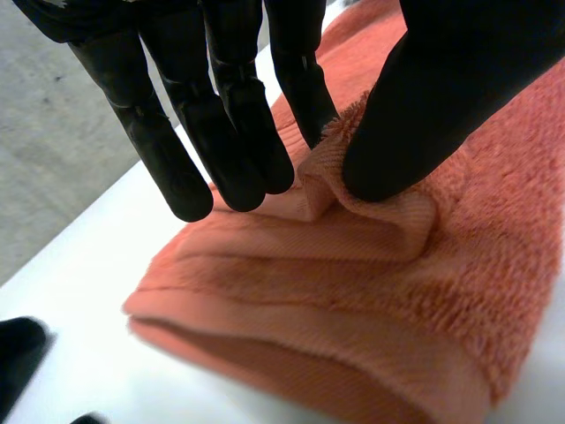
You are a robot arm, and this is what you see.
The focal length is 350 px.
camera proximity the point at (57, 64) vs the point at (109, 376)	The point at (109, 376).
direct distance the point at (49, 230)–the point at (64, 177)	0.084 metres.
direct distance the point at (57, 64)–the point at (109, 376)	0.487 metres.
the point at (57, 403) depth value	0.282 metres.
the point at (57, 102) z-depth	0.529 metres.
